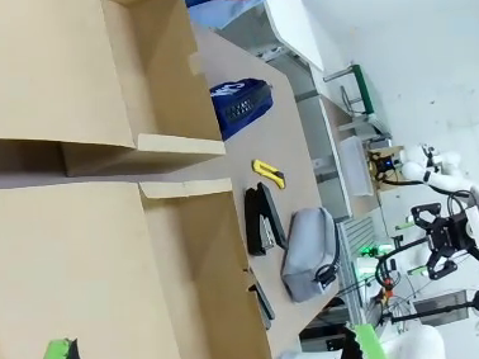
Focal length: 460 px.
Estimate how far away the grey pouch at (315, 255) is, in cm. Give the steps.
Actual span ≈ 10.4 cm
Edge pixels: (287, 250), (339, 260)
Span in the image = √((339 − 287)² + (260 − 250)²) = 53 px
Distance = focal length × actual span ÷ span in the image = 460 × 10.4 ÷ 53 = 90.3 cm
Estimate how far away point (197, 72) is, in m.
0.548
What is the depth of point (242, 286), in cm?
55.2
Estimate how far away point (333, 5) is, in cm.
271.7
